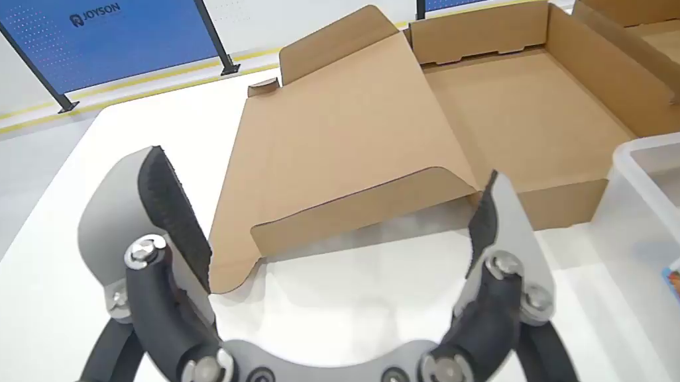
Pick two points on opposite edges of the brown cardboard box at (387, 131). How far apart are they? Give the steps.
True size ≈ 49.5 cm
Edges: (229, 162), (657, 79)
Size in pixels = sqrt((657 - 229)^2 + (162 - 79)^2) = 436 px
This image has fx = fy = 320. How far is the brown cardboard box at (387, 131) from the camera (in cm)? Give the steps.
Distance from the camera = focal length * true size / size in pixels = 320 * 49.5 / 436 = 36.3 cm
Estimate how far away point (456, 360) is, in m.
0.060
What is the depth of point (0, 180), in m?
1.930
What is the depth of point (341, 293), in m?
0.282
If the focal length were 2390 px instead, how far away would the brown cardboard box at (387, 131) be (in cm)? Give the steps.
Distance from the camera = focal length * true size / size in pixels = 2390 * 49.5 / 436 = 271.3 cm
